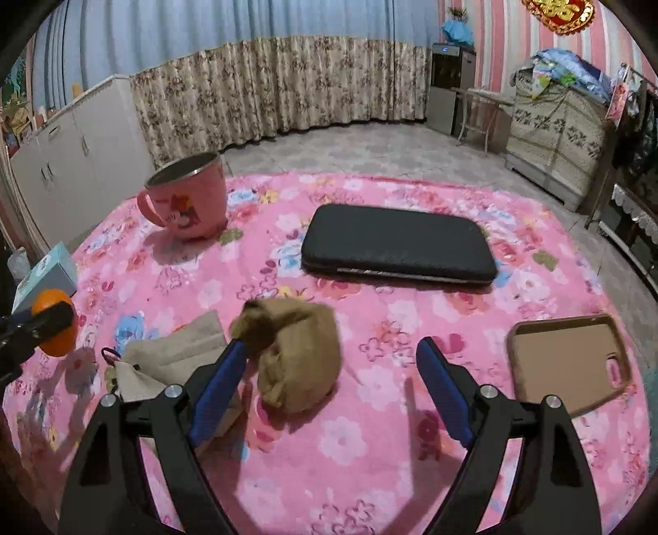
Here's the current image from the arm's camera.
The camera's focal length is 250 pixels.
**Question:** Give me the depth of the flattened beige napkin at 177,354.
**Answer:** 11.5 cm

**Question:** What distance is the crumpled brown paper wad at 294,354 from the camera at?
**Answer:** 10.8 cm

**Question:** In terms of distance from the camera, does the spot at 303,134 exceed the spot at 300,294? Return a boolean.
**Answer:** true

